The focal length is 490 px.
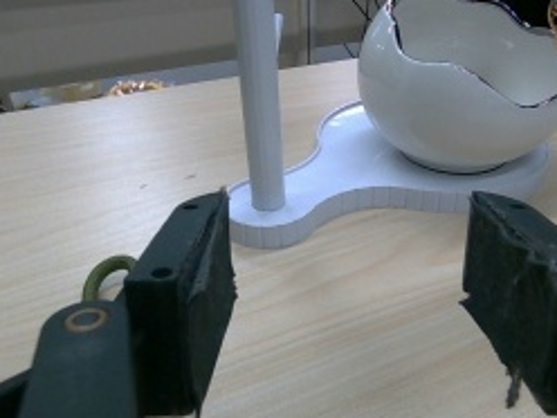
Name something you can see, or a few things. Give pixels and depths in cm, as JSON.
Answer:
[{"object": "upright pole", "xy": [254, 59], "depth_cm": 23.8}, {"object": "white egg-shaped bowl", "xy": [463, 93], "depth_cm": 25.3}]

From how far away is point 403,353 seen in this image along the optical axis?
210mm

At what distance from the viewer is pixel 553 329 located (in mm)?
71

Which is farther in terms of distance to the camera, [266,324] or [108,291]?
[108,291]

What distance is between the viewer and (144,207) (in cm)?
32.0

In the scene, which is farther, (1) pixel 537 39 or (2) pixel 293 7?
(2) pixel 293 7

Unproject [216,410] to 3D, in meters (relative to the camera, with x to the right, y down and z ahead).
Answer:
(-0.024, 0.078, 0.194)

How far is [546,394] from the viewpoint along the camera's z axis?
74mm

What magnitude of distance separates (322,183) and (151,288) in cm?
24.2

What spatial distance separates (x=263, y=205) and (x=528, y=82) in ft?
0.650

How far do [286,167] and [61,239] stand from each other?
0.504 ft

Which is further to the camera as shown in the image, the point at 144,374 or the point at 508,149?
the point at 508,149

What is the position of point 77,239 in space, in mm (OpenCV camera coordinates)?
(-118, 18, 295)

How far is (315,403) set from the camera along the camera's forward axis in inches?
7.59

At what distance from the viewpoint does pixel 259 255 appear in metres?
0.273

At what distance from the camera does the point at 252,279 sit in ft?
0.839

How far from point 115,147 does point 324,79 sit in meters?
0.231

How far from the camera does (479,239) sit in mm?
95
